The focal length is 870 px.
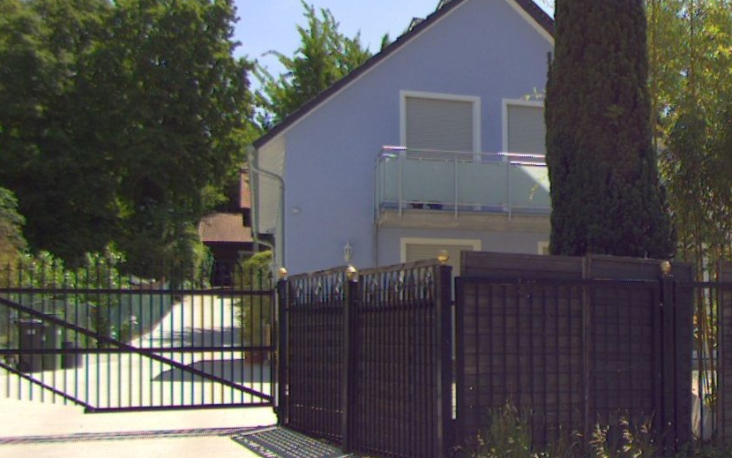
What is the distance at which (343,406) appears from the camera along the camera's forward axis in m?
8.81

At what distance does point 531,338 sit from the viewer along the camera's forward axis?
740cm

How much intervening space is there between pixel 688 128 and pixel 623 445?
3.61m

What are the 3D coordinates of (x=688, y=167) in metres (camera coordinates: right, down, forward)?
(3.46, -0.67, 9.05)

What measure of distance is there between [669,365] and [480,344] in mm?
1837

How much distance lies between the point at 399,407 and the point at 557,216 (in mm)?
2540

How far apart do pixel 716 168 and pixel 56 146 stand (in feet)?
150

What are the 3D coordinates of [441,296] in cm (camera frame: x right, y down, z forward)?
(62, 52, 708)

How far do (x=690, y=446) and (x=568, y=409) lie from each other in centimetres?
132

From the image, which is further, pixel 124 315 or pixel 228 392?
pixel 124 315

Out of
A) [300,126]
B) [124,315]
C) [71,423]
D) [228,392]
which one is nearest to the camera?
[71,423]

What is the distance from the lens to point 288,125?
1742cm

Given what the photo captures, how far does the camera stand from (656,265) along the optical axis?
7.74 m

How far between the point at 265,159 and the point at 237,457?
1121 centimetres

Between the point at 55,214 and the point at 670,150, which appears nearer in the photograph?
the point at 670,150

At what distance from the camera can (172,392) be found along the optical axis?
41.9 feet

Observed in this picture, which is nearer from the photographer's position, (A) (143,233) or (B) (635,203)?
(B) (635,203)

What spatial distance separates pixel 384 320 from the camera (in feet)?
26.5

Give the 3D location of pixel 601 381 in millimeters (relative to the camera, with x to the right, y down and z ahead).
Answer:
(2123, 1321, 7598)

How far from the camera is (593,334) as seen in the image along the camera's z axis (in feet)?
25.1

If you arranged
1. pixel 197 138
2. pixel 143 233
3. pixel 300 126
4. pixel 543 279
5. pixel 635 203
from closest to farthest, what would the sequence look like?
1. pixel 543 279
2. pixel 635 203
3. pixel 300 126
4. pixel 143 233
5. pixel 197 138

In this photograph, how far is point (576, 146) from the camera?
28.3 ft

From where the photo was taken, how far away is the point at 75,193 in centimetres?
5076
